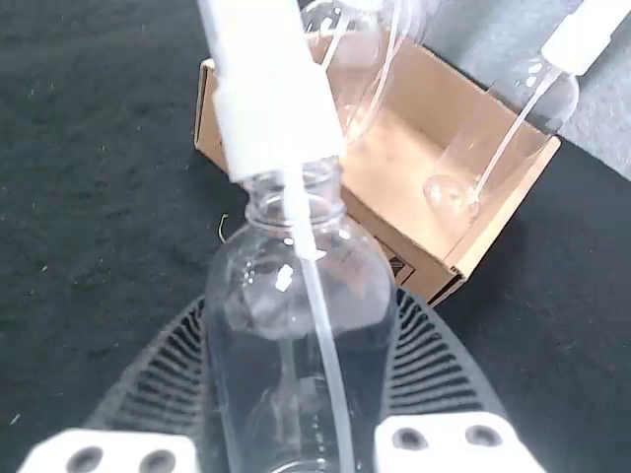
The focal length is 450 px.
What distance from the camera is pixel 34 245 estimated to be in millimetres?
185

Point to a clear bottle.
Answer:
[297, 325]

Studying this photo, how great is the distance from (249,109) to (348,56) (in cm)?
11.5

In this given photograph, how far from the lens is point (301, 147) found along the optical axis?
96 mm

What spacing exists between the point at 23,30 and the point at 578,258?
366 millimetres

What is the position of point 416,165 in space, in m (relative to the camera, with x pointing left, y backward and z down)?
(-0.069, -0.290, -0.043)

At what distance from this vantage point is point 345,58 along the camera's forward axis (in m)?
0.20

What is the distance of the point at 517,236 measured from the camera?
28.1 centimetres

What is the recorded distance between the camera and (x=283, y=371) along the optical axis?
9.9 centimetres

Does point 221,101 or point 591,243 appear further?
point 591,243

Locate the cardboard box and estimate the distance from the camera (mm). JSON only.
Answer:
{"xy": [434, 257], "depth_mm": 173}

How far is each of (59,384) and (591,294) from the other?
280mm

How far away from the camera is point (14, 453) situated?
0.14 metres

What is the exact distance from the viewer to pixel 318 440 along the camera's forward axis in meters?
0.10

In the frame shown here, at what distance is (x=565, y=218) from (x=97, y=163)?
0.29 meters

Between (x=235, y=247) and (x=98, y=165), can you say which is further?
(x=98, y=165)

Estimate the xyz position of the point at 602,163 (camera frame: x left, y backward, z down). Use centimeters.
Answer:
(-24.3, -37.3, -5.7)

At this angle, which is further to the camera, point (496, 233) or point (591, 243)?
point (591, 243)

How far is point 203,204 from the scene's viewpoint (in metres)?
0.22
